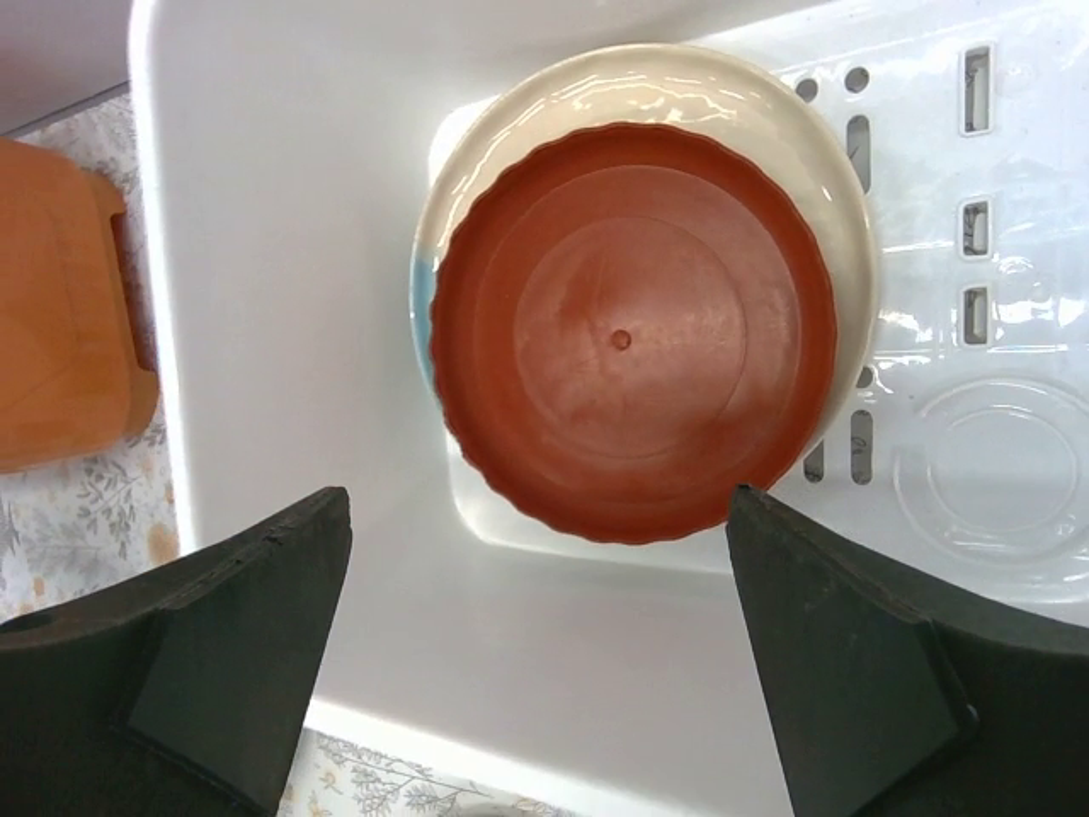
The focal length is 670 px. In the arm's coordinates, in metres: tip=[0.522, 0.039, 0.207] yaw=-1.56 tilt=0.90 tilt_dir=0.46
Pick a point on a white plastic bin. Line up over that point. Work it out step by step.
White plastic bin: at (587, 685)
Where the gripper would land: (713, 436)
Offset right in the image ≈ -0.022 m
Offset up in the image ≈ -0.080 m
Image right, in the arm's axes = (cos(yaw), sin(yaw)) = (cos(-1.56), sin(-1.56)) = (0.011, -1.000)
Image up, in the arm's axes = (-sin(yaw), cos(yaw)) = (1.000, 0.011)
Move = offset right * image right + offset up * image up = -0.022 * (0.011, -1.000) + (-0.080) * (1.000, 0.011) = (-0.080, 0.021) m
New position = tip + move = (0.522, 0.039) + (-0.080, 0.021) = (0.442, 0.060) m
Length of the move = sqrt((-0.080)^2 + 0.021^2) = 0.083 m
Lined up to begin with (within 0.02 m)? 0.083 >= 0.02, so no
